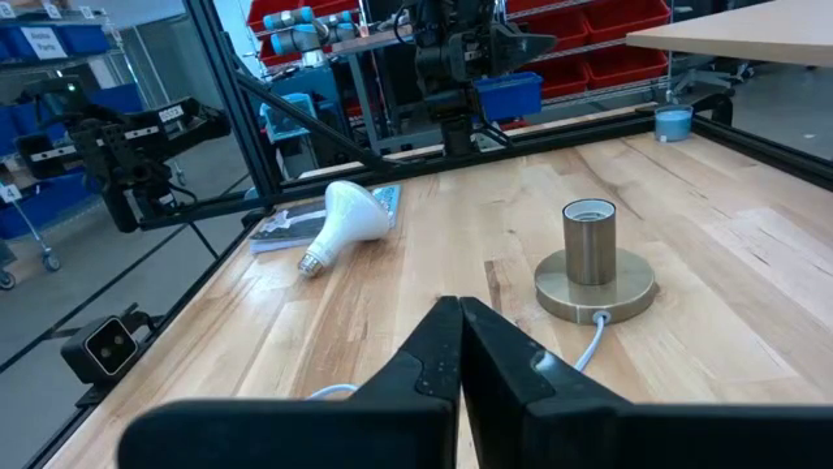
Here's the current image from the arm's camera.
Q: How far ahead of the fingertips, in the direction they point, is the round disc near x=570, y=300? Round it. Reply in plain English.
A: Looks like 0.19 meters.
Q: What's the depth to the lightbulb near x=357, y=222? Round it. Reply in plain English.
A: Approximately 0.49 meters.
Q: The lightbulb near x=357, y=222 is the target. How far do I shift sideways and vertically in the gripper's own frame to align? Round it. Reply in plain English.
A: You'd move 0.08 meters left and 0.10 meters down.
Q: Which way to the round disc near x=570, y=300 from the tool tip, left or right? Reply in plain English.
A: Right, that's it.
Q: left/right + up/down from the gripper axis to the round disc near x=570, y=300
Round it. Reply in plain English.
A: Shift 0.11 meters right and 0.10 meters down.
